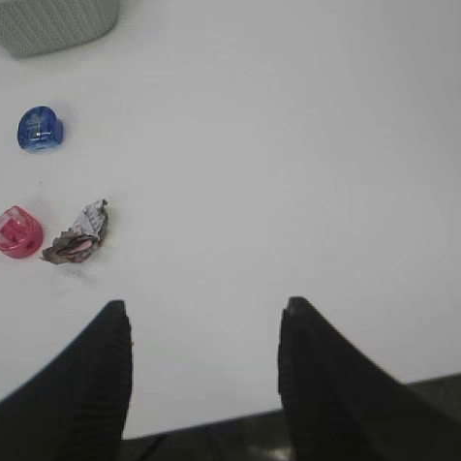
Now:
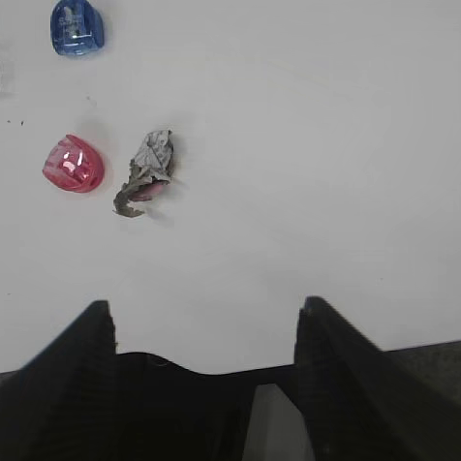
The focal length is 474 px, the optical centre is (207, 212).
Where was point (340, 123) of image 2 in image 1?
[251, 198]
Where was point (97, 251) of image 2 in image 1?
[22, 312]
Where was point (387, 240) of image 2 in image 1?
[295, 294]
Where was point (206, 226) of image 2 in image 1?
[130, 285]
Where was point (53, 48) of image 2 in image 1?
[18, 144]
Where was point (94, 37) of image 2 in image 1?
[53, 135]
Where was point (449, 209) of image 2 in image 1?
[348, 266]
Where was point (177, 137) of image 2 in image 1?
[112, 210]
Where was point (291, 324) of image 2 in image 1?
[205, 380]
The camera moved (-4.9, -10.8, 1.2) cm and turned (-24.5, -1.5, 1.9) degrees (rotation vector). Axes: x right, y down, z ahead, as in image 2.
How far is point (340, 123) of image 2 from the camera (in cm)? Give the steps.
Match in image 1: (251, 198)
Lens distortion: small
Without the rotation = (251, 198) rotated by (24.5, 1.5, -1.9) degrees = (265, -23)
Parallax in y = -23 - 123 = -146 px
Pixels from centre = -23 - 212 = -235 px
Depth = (focal length * move down - pixels from centre * move ahead) / parallax = (474 * (-10.8) - (-235) * 1.2) / (-146) = (-5119.2 - (-282)) / (-146) = -4837.2 / (-146) = 33.1 cm
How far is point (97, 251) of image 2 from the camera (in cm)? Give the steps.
Match in image 1: (22, 312)
Lens distortion: small
Without the rotation = (22, 312) rotated by (24.5, 1.5, -1.9) degrees = (36, 112)
Parallax in y = 112 - 251 = -139 px
Pixels from centre = 112 - 212 = -100 px
Depth = (focal length * move down - pixels from centre * move ahead) / parallax = (474 * (-10.8) - (-100) * 1.2) / (-139) = (-5119.2 - (-120)) / (-139) = -4999.2 / (-139) = 36.0 cm
